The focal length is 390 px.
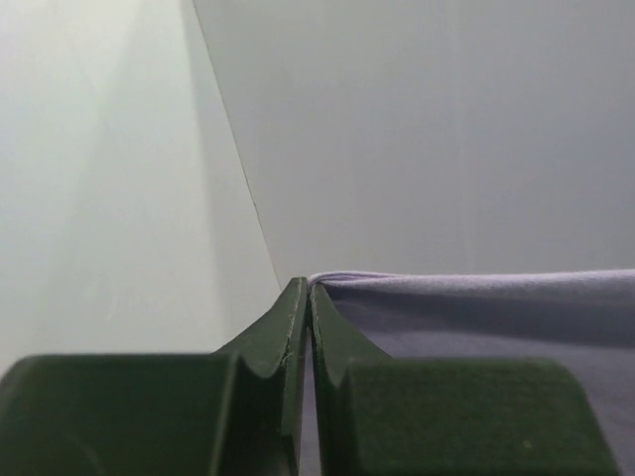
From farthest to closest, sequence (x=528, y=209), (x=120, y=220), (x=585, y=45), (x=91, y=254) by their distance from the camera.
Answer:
(x=528, y=209), (x=585, y=45), (x=120, y=220), (x=91, y=254)

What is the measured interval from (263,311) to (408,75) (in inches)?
18.70

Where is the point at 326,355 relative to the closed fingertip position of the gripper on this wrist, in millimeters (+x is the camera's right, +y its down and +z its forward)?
(5, 5, -72)

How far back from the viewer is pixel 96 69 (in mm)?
412

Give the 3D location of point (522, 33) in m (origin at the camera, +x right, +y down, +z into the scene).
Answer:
(0.310, -0.304, 0.561)

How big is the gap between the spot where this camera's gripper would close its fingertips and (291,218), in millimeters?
609

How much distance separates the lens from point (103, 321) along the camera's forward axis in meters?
0.372

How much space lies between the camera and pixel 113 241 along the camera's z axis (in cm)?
39.8

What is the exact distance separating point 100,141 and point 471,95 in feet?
1.739

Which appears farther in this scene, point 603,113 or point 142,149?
point 603,113

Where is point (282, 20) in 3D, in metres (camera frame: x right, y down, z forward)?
(-0.044, -0.352, 0.614)

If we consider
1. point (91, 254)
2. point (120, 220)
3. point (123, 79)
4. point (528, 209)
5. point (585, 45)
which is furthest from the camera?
point (528, 209)

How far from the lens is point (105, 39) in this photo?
0.432 m

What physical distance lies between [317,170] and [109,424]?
27.17 inches

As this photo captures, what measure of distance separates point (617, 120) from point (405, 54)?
33.4 cm

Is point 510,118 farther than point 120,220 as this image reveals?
Yes

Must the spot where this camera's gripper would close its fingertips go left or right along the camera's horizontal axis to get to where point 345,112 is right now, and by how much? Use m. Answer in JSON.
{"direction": "right", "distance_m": 0.062}

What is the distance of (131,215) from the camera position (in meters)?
0.427

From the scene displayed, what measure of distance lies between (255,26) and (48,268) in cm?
49.6

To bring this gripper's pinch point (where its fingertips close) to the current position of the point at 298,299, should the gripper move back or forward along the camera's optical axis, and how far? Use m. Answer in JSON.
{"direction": "back", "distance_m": 0.032}

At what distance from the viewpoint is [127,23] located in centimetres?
47.1

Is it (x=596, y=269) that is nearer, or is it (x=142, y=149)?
(x=142, y=149)

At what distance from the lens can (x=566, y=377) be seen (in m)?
0.033

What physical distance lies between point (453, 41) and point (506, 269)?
40.2 cm

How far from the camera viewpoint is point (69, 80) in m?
0.376

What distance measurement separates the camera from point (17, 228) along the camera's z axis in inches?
12.08

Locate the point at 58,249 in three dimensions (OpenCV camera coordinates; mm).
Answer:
(-219, 7, 336)
